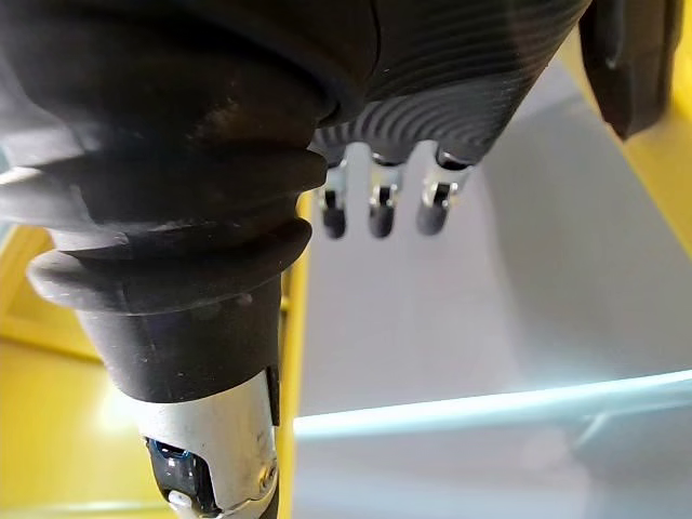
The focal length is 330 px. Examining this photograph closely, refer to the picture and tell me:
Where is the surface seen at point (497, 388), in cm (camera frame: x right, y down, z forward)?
(35.5, 25.7, 72.2)

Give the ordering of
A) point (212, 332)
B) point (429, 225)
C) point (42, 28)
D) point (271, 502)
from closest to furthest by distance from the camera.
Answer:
point (42, 28)
point (212, 332)
point (271, 502)
point (429, 225)

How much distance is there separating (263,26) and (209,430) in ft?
0.251

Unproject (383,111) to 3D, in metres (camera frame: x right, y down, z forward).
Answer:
(0.013, -0.047, 0.095)

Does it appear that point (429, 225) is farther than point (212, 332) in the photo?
Yes

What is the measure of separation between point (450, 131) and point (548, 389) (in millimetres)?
750

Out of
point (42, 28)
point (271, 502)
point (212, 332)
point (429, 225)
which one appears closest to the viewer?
point (42, 28)

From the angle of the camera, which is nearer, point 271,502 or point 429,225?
point 271,502

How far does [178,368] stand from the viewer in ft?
0.212

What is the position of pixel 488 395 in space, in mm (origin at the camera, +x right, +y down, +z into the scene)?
(336, 274, 727)

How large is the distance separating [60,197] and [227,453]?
6.3cm

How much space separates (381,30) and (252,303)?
2.31 inches

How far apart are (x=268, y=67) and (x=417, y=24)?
0.107 feet

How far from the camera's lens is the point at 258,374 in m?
0.075

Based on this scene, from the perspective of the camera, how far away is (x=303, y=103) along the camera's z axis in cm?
6.0

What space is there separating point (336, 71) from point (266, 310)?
1.93 inches

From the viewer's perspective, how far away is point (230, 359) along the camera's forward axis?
6.9 centimetres

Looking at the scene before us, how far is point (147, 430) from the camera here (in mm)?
70

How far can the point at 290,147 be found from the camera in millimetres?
63

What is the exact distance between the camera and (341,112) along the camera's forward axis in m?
0.071

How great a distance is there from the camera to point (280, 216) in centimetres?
6.6

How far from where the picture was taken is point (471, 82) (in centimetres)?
8.2

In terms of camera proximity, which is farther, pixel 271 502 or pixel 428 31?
pixel 271 502
